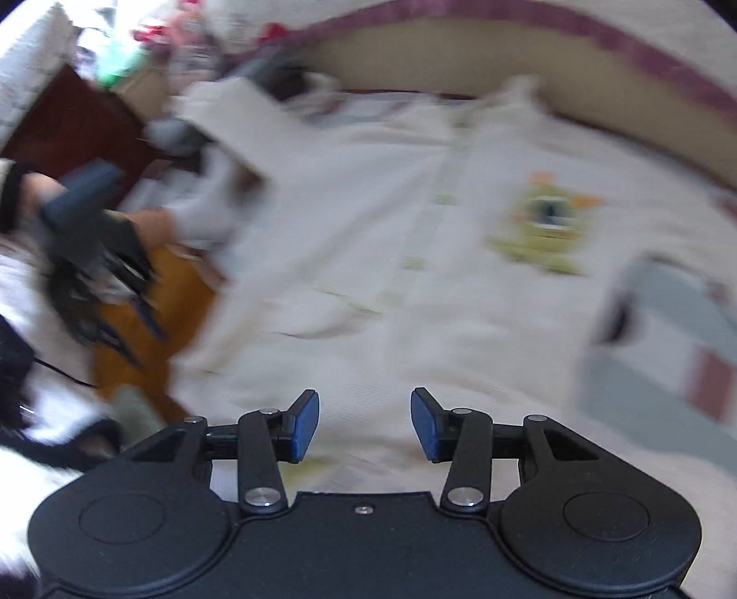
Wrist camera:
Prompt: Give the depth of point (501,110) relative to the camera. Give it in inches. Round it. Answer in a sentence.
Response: The camera is separated from point (501,110) by 16 inches.

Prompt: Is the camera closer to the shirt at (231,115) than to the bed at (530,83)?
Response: No

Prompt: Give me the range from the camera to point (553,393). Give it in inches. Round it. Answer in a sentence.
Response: Point (553,393) appears at a camera distance of 9 inches.

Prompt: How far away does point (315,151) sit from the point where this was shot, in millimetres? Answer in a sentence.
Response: The camera is separated from point (315,151) by 552 millimetres.

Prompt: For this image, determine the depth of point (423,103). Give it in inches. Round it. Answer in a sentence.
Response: The estimated depth of point (423,103) from the camera is 20 inches.

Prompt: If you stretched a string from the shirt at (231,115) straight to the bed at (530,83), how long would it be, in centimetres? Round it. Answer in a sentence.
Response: The segment joining the shirt at (231,115) and the bed at (530,83) has a length of 52 centimetres.

